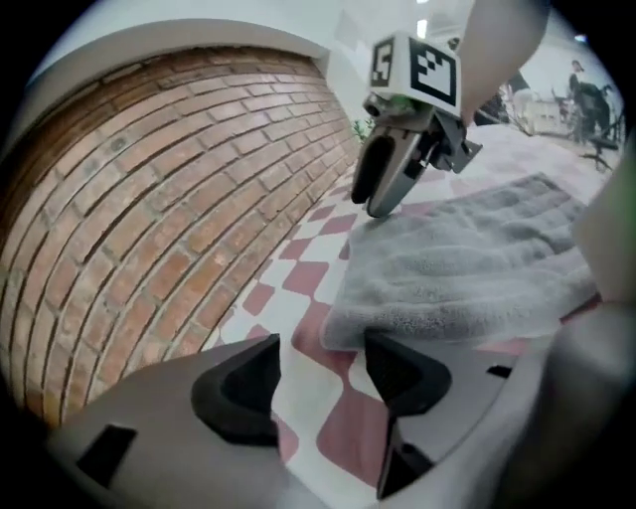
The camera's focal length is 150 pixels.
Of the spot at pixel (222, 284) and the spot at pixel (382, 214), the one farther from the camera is the spot at pixel (222, 284).
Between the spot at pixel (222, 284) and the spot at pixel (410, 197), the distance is 0.433 meters.
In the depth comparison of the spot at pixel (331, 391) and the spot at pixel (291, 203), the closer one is the spot at pixel (331, 391).
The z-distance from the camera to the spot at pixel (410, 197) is 0.251 meters.
